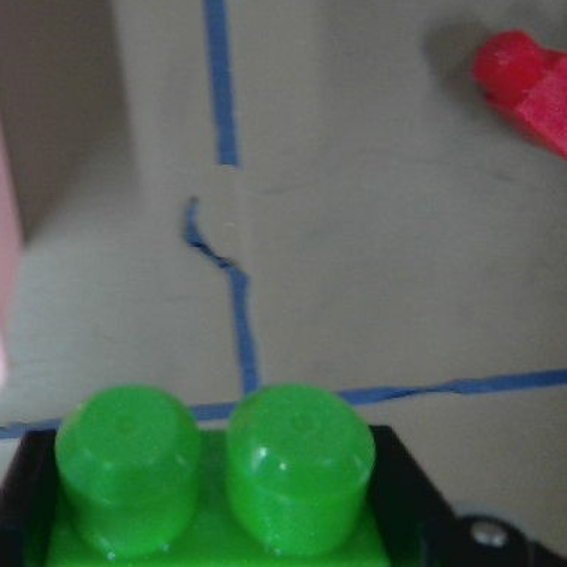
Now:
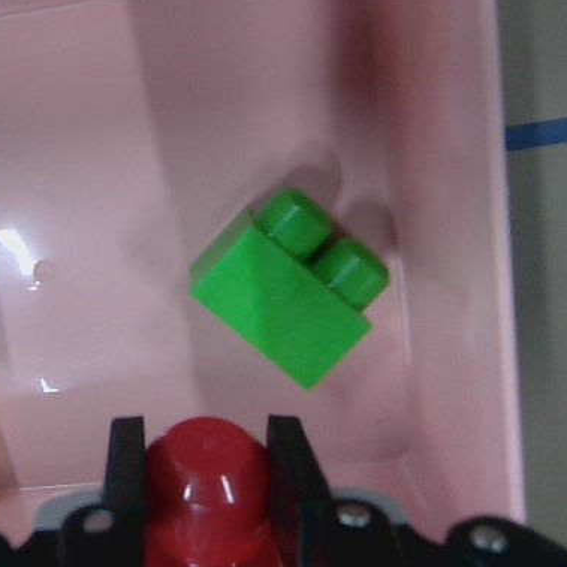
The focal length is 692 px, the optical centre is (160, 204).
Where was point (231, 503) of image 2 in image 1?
moved
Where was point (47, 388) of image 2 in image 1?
out of view
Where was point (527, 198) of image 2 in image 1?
[101, 6]
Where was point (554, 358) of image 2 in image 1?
[140, 165]
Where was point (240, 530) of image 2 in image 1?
moved
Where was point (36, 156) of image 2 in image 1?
out of view
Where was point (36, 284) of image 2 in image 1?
out of view
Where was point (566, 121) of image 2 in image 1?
out of view
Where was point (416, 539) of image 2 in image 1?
on the gripper
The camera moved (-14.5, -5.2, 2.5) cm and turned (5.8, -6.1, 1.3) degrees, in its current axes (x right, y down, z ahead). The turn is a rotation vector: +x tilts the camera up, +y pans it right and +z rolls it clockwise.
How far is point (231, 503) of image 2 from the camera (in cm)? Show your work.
Match in image 1: it moved, so can't triangulate
Estimated depth ≈ 13.4 cm
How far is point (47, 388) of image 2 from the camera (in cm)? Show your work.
Match in image 1: out of view, so can't triangulate
Estimated depth ≈ 32.0 cm
